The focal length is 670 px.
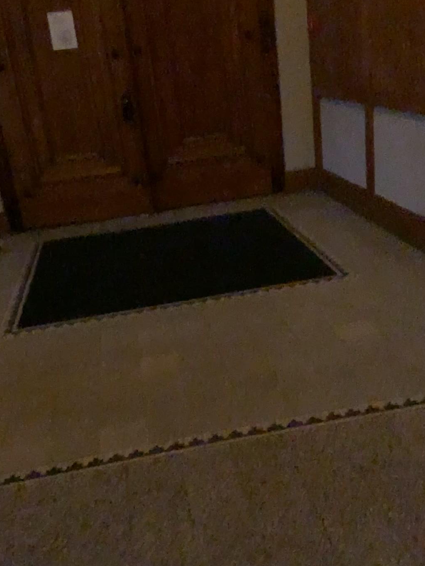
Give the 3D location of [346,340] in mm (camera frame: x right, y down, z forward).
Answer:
(655, 281, 3244)

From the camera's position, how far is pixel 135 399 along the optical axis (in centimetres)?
296

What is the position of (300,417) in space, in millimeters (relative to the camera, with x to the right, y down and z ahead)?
(350, 541, 2647)

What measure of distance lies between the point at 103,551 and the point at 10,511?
44 centimetres

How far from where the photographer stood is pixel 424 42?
3.93 metres

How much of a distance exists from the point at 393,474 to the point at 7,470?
1438 millimetres

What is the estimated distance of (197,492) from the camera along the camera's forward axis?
2280mm

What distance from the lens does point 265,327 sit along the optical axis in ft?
11.5

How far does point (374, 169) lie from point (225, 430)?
296cm

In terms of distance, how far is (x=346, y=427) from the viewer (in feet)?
8.35

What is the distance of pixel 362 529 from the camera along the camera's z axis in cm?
202

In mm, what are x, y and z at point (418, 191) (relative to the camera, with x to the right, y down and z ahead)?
(1337, -596, 4350)

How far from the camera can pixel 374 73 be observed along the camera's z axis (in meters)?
4.71

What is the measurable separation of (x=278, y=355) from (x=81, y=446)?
1035 mm

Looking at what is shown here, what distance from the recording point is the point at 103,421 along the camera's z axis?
281 cm

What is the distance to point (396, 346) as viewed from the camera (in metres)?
3.12
